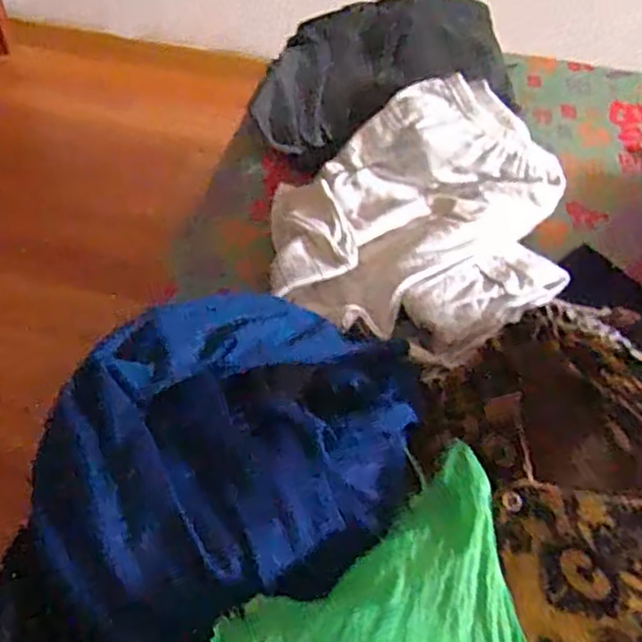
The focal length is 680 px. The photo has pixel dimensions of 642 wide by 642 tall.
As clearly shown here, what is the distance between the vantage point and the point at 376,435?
1.649ft

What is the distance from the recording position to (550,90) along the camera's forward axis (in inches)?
40.03

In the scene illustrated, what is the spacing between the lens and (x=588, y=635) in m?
0.446

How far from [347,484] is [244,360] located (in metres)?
0.130

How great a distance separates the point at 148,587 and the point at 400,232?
47.3 cm

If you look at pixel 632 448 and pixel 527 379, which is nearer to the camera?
pixel 632 448

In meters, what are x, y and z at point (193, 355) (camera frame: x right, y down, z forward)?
(-0.101, 0.028, 0.540)

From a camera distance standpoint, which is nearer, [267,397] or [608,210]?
[267,397]

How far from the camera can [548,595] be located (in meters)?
0.455

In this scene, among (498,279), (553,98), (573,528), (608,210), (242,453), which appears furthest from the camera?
(553,98)

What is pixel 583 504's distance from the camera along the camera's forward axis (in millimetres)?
460

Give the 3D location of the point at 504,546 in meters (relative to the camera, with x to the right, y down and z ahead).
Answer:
(0.125, 0.154, 0.464)

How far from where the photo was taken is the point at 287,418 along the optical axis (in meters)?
0.513

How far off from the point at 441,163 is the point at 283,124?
21.5cm

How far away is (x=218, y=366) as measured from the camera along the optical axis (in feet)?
1.761

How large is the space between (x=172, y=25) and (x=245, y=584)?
1605 mm

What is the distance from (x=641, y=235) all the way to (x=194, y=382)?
0.611 metres

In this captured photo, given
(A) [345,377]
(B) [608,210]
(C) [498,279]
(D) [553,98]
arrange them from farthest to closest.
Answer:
(D) [553,98], (B) [608,210], (C) [498,279], (A) [345,377]

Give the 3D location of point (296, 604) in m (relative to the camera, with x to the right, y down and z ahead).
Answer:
(-0.016, 0.185, 0.444)

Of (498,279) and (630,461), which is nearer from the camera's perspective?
(630,461)

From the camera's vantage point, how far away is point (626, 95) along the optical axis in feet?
3.333

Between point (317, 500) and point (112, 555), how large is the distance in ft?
0.495

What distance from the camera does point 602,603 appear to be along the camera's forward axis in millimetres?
448
